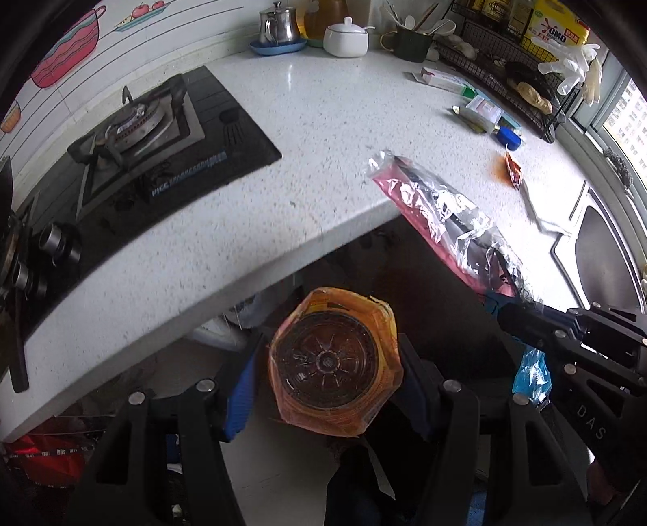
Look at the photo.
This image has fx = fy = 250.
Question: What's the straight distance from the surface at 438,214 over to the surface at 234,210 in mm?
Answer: about 163 millimetres

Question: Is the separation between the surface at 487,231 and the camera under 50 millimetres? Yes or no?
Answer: no

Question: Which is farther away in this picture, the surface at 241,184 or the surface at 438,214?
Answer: the surface at 241,184

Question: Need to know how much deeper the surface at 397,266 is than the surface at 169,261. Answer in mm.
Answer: about 258 millimetres

